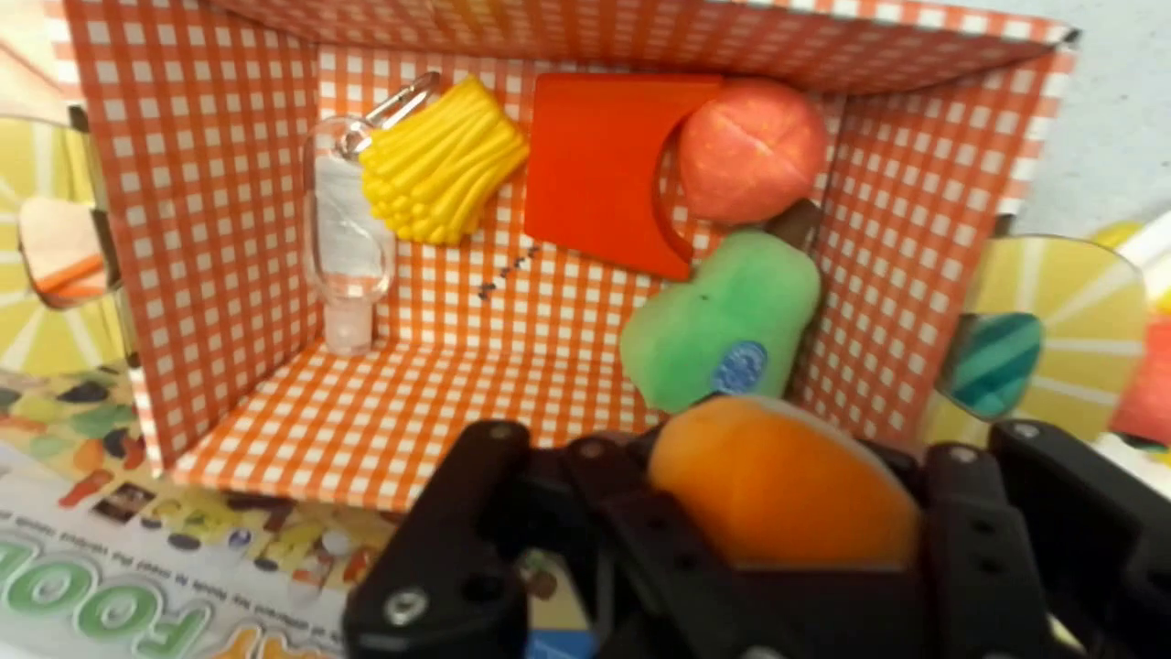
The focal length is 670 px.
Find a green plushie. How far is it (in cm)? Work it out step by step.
Location: (732, 320)
Edge pixels: (645, 404), (815, 267)
Span in the image = √((815 − 645)² + (404 − 267)²) = 218 px
Real span ≈ 8.3 cm
Depth = focal length × real span / span in the image = 670 × 8.3 / 218 = 25.5 cm
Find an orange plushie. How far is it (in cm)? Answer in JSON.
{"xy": [787, 485], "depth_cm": 11.3}
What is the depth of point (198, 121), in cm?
22.3
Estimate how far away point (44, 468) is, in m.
0.248
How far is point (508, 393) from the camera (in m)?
0.293
